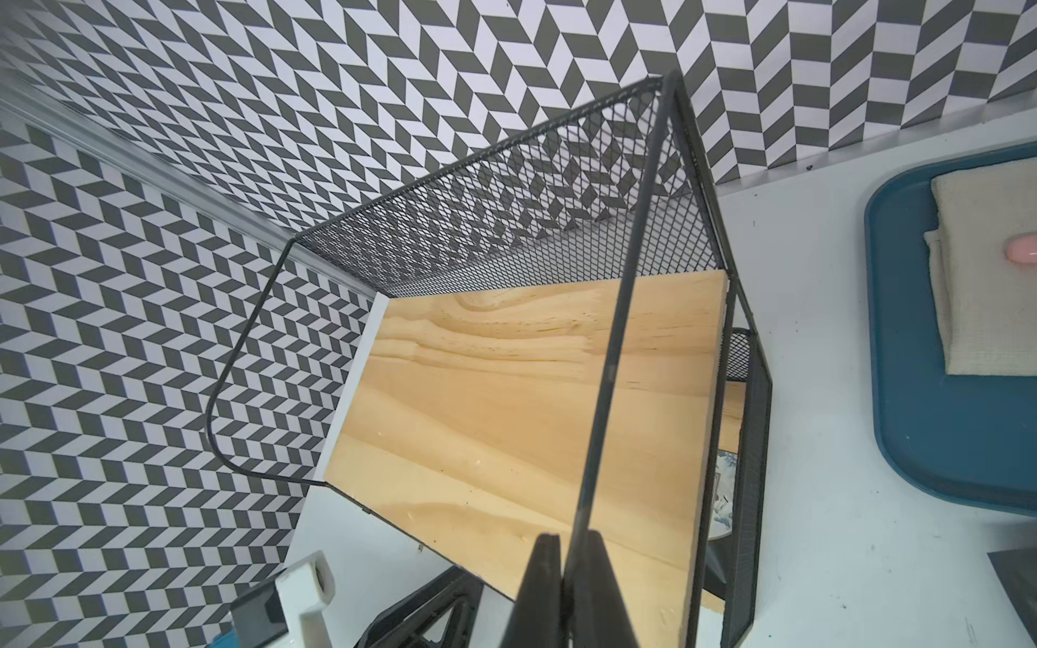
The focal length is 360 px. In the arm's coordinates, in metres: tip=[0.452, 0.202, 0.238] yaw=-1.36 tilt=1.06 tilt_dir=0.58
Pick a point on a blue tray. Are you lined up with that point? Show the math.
Blue tray: pixel (956, 426)
Where the gripper would land if it went straight down: (628, 543)
Gap right in the image ≈ 0.154 m
Gap up in the image ≈ 0.062 m
Image right, in the arm's axes = (cos(yaw), sin(yaw)) = (cos(-1.36), sin(-1.36)) = (0.209, -0.978)
Image up, in the arm's axes = (-sin(yaw), cos(yaw)) = (0.978, 0.209)
Move = gap right * image right + gap up * image up = 0.154 * (0.209, -0.978) + 0.062 * (0.978, 0.209) = (0.093, -0.138) m
Goal = tip + move = (0.452, 0.202) + (0.093, -0.138) = (0.545, 0.064) m
Distance to move = sqrt(0.093^2 + (-0.138)^2) = 0.166 m
Lined up (within 0.02 m)? 0.166 >= 0.02, so no
